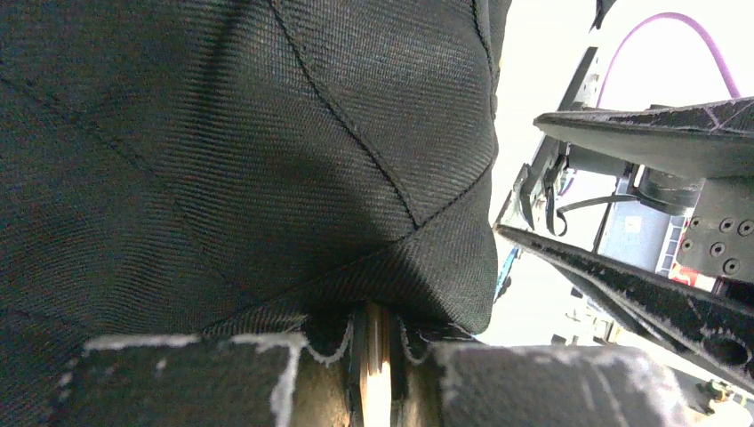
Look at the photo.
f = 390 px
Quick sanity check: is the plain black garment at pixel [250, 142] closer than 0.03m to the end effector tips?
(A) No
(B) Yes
A
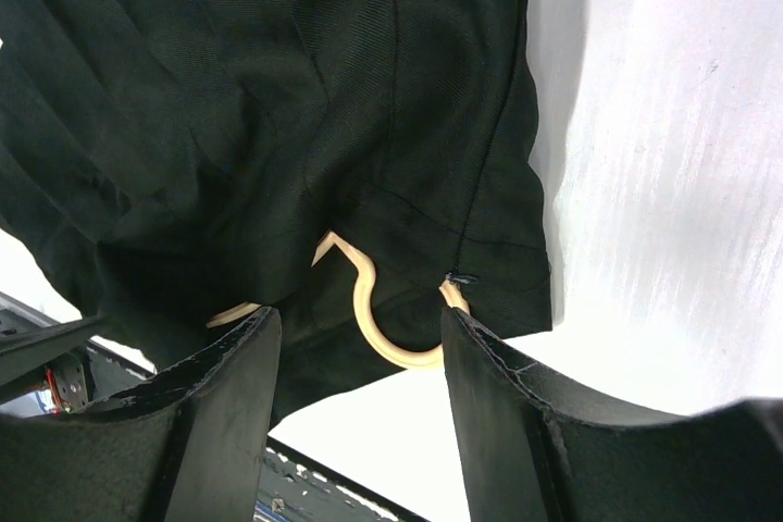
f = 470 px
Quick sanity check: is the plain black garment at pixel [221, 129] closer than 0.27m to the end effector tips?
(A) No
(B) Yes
B
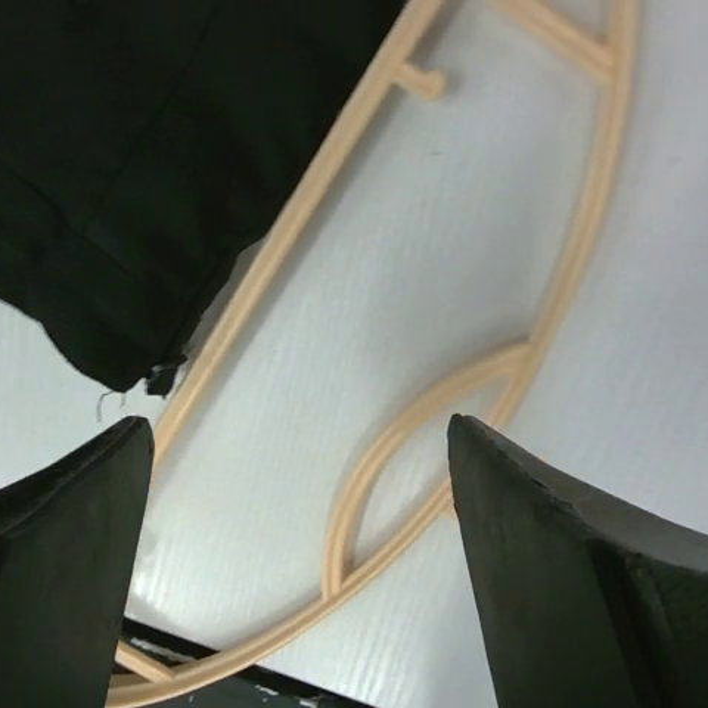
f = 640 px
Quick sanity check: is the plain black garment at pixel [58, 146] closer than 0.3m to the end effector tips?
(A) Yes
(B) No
A
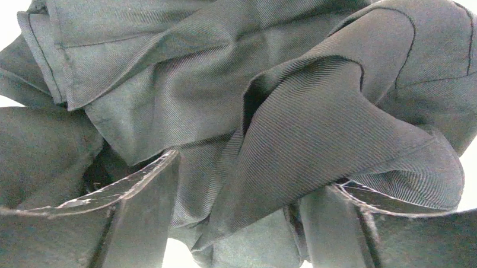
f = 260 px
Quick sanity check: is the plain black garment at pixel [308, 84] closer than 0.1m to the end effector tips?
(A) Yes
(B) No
A
